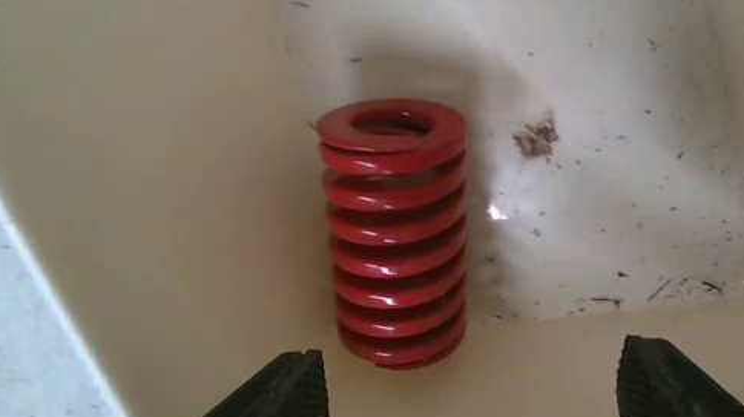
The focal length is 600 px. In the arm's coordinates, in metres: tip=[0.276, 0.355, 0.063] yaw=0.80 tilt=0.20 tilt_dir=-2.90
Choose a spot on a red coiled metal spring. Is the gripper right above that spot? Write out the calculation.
Red coiled metal spring: at (393, 154)
Where the gripper would land: (497, 240)
Gap right in the picture ~ -0.018 m
Gap up in the picture ~ 0.027 m
Picture right, in the arm's axes = (cos(yaw), sin(yaw)) = (cos(0.80), sin(0.80)) = (0.697, 0.717)
Picture up, in the arm's axes = (-sin(yaw), cos(yaw)) = (-0.717, 0.697)
Move = gap right * picture right + gap up * picture up = -0.018 * (0.697, 0.717) + 0.027 * (-0.717, 0.697) = (-0.032, 0.006) m
Goal = tip + move = (0.276, 0.355) + (-0.032, 0.006) = (0.244, 0.361) m
Length of the move = sqrt((-0.032)**2 + 0.006**2) = 0.033 m
Lined up (within 0.02 m)? 0.033 >= 0.02, so no
